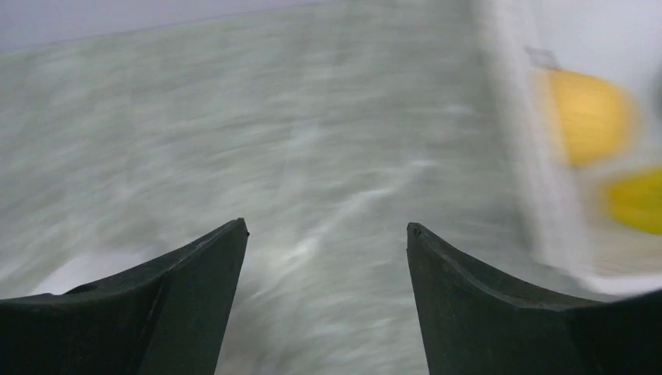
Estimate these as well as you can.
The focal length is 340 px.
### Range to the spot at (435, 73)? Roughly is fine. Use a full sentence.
The spot at (435, 73) has a depth from the camera of 35 cm.

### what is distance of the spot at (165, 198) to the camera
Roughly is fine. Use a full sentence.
The depth of the spot at (165, 198) is 38 cm.

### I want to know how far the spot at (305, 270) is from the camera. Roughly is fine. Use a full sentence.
From the lens, the spot at (305, 270) is about 34 cm away.

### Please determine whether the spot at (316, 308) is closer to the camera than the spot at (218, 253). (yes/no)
no

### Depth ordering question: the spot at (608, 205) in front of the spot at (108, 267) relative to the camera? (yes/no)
yes

